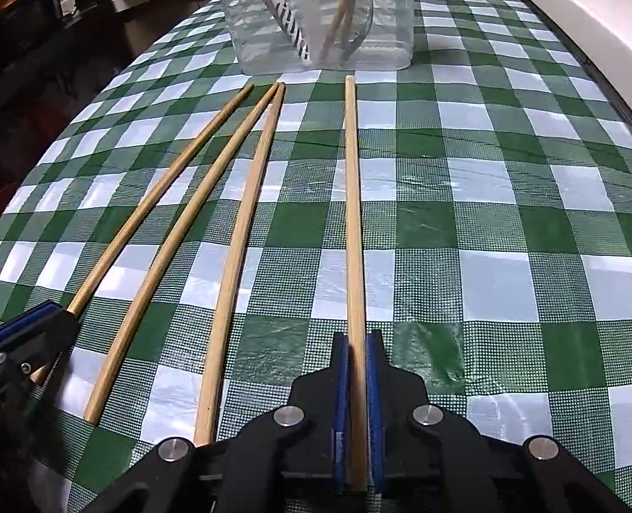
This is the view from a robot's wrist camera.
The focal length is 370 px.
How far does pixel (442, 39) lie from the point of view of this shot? 27.7 cm
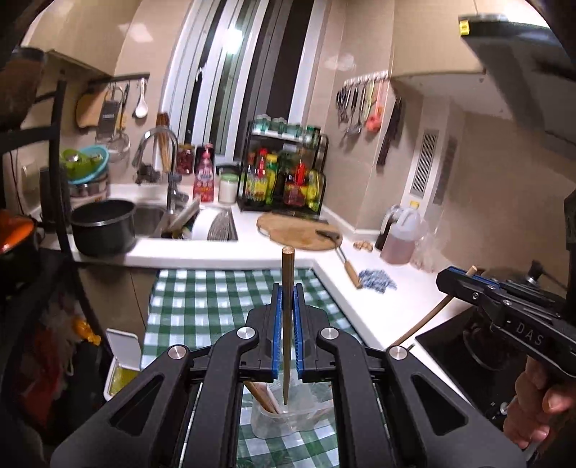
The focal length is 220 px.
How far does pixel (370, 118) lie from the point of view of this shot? 73.2 cm
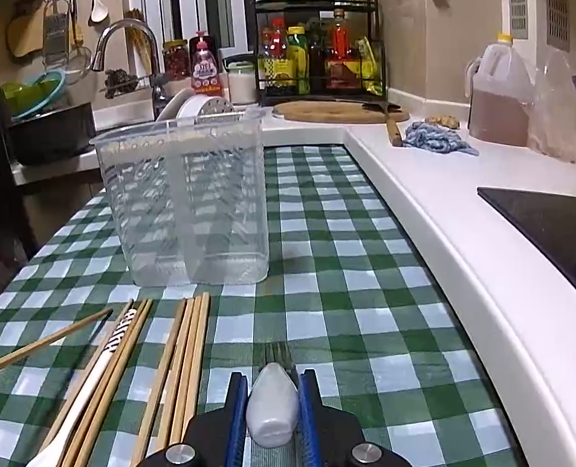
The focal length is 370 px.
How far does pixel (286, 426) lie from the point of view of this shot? 10.4 cm
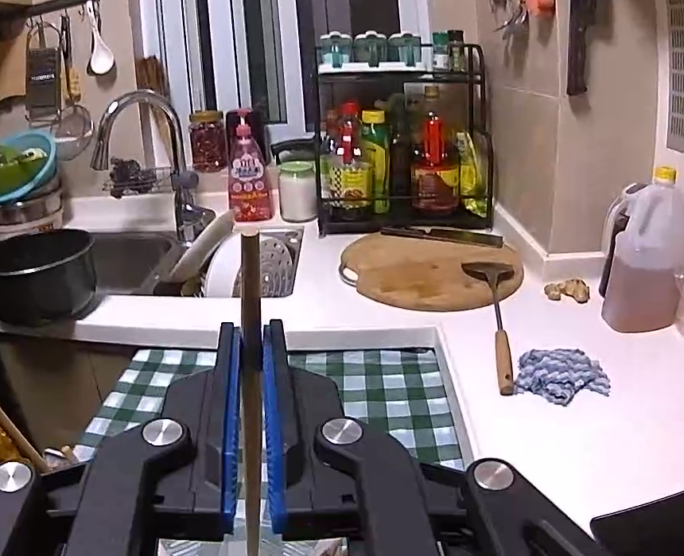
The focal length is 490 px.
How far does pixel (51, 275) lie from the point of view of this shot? 67.6 cm
